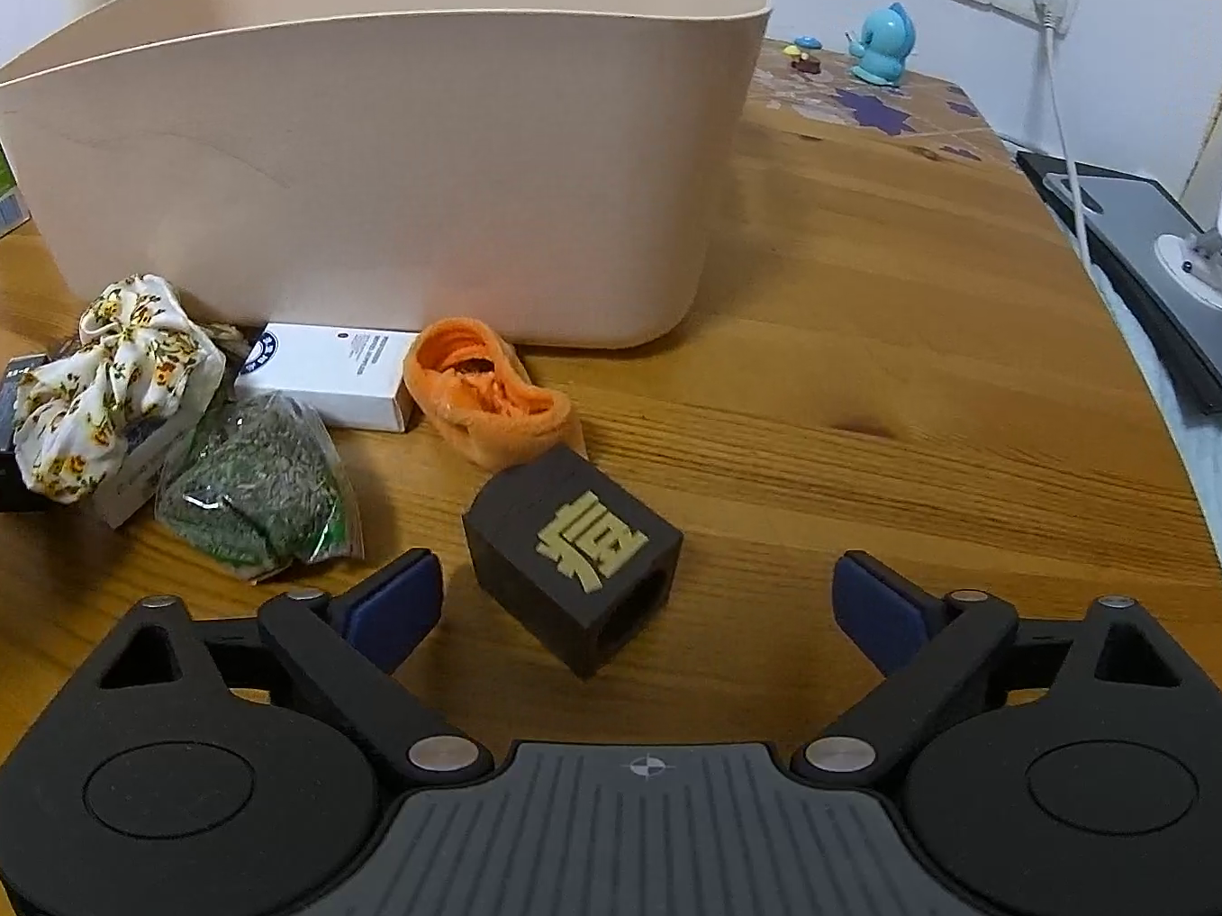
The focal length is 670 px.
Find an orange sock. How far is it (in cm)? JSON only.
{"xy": [488, 402], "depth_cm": 17.9}
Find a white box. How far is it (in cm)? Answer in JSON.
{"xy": [327, 375], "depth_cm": 18.9}
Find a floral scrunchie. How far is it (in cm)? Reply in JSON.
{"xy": [109, 375], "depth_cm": 14.1}
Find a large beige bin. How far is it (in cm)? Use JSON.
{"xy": [361, 167], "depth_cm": 15.9}
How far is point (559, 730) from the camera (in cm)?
14.1
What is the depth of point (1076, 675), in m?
0.063
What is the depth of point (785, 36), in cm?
54.3
